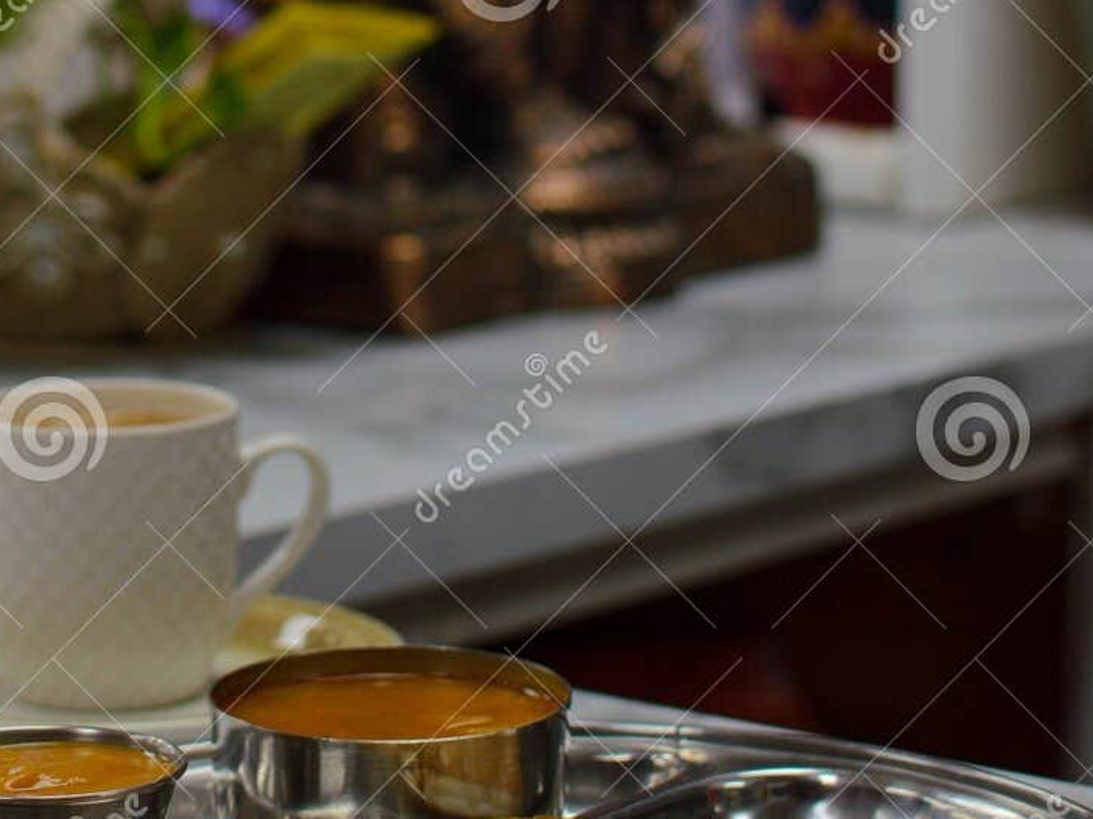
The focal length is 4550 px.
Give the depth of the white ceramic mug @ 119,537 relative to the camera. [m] Roughly 1.17 meters from the viewpoint.
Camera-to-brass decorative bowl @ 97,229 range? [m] The camera is 1.54 meters from the brass decorative bowl @ 97,229.
